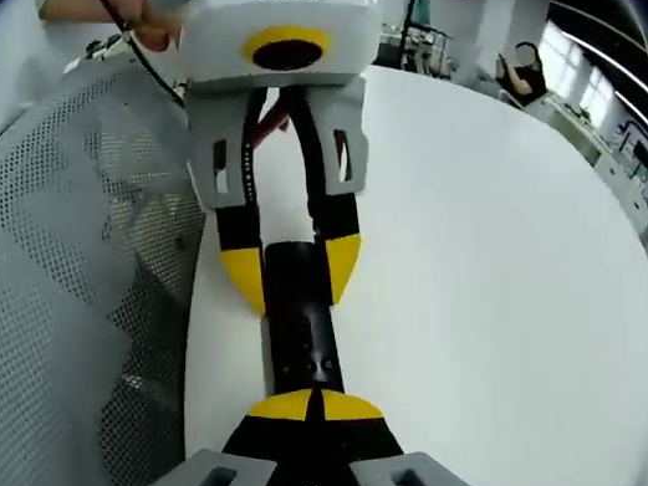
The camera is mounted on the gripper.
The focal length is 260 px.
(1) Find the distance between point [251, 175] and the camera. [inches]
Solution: 5.4
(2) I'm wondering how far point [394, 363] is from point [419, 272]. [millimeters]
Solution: 76
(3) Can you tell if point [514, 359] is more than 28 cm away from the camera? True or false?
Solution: False
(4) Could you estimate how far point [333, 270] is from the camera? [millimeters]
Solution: 159
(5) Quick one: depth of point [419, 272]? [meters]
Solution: 0.198
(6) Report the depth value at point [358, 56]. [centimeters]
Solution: 7.7
